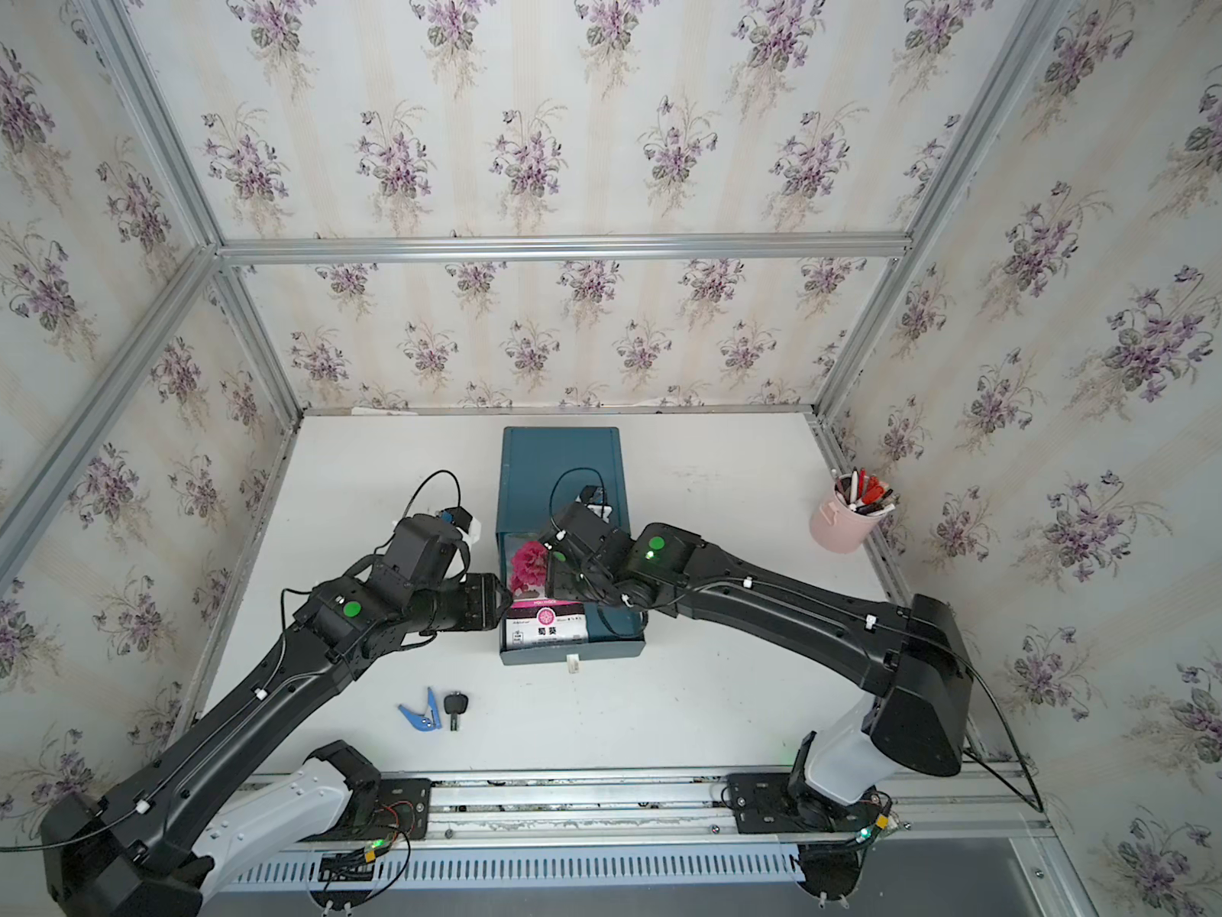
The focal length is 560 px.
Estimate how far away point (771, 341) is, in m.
1.158
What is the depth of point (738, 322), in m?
1.122
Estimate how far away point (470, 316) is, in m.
1.099
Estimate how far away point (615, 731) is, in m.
0.816
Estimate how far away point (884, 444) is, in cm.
108.7
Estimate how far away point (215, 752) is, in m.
0.420
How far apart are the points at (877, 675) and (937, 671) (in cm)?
3.9
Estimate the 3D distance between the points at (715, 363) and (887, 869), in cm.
87.9
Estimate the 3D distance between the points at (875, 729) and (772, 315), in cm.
84.6
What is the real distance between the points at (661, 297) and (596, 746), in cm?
79.1
